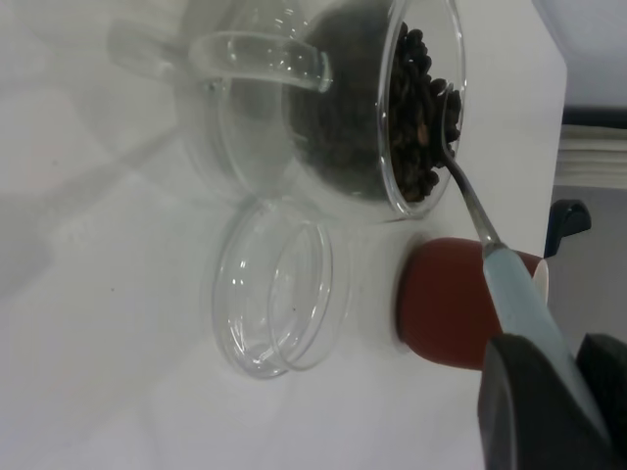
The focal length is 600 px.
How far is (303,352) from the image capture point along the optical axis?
0.32 meters

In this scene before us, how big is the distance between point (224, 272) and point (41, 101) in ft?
0.35

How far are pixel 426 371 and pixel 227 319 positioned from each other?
0.29 m

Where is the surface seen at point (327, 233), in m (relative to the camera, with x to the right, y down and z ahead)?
(0.004, -0.005, 0.329)

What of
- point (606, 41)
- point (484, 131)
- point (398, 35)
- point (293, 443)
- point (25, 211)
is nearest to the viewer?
point (25, 211)

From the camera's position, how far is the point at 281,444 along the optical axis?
0.32 meters

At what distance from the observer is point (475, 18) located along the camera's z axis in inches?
19.55

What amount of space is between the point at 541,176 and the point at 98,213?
0.74 meters

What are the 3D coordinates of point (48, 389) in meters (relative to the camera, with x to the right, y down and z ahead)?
(-0.085, 0.046, 0.191)

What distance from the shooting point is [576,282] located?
5.135 feet

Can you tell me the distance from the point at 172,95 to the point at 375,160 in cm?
7.7

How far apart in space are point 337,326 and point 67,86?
0.710ft

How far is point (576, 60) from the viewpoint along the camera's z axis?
3.045ft

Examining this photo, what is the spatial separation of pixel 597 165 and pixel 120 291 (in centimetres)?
137.5

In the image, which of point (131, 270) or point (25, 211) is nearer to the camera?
point (25, 211)

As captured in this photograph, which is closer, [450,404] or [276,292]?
[276,292]

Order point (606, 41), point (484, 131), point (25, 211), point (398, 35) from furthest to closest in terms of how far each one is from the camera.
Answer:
point (606, 41), point (484, 131), point (398, 35), point (25, 211)

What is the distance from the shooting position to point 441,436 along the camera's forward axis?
57.6 centimetres

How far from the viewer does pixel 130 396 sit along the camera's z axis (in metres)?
0.22

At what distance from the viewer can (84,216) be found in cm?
19.3

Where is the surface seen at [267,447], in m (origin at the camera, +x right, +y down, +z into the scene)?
(-0.027, 0.105, 0.307)

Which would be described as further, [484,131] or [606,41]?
[606,41]

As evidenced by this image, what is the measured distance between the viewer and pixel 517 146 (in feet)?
2.25
